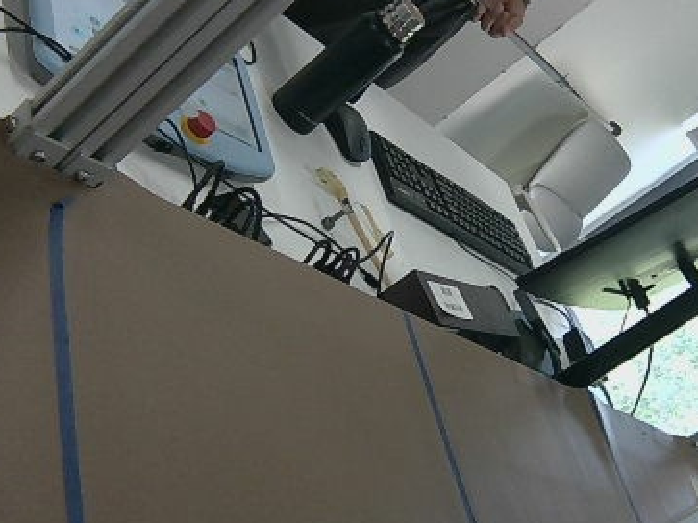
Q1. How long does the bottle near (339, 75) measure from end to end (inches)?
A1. 9.1 inches

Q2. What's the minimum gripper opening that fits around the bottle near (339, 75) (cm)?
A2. 6.9 centimeters

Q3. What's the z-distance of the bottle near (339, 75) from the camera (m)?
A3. 1.168 meters

